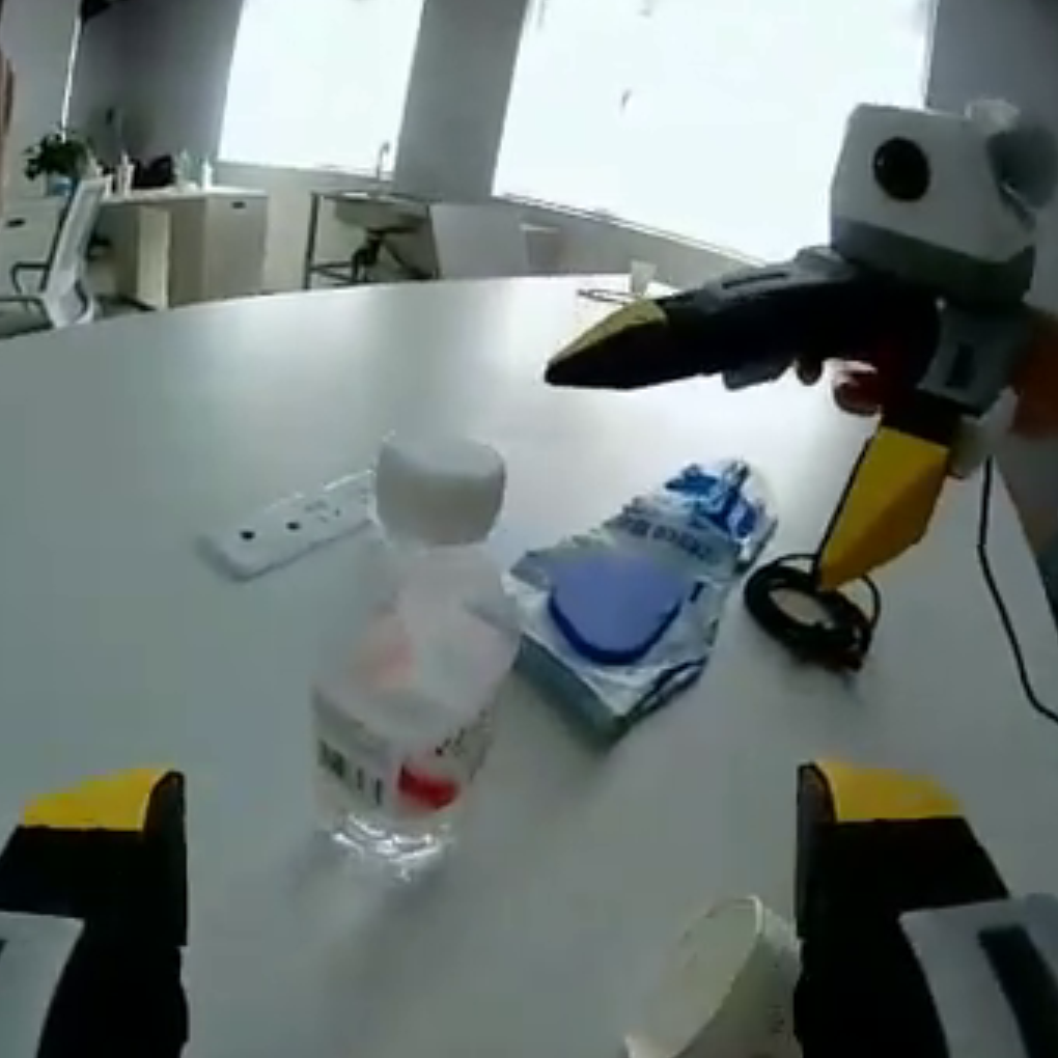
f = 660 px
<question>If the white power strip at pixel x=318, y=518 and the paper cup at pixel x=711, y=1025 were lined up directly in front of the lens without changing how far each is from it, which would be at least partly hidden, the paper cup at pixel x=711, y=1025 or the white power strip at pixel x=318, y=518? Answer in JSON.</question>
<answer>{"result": "the white power strip"}</answer>
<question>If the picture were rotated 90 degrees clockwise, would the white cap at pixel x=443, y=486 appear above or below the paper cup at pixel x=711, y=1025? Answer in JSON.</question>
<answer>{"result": "above"}</answer>
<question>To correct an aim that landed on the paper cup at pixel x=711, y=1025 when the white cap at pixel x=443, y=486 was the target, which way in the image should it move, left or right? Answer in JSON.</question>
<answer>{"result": "left"}</answer>
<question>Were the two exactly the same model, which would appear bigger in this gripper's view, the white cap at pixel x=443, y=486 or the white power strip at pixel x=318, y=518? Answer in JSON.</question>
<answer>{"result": "the white cap"}</answer>
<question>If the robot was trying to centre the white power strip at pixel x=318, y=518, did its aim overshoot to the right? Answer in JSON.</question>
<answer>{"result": "yes"}</answer>
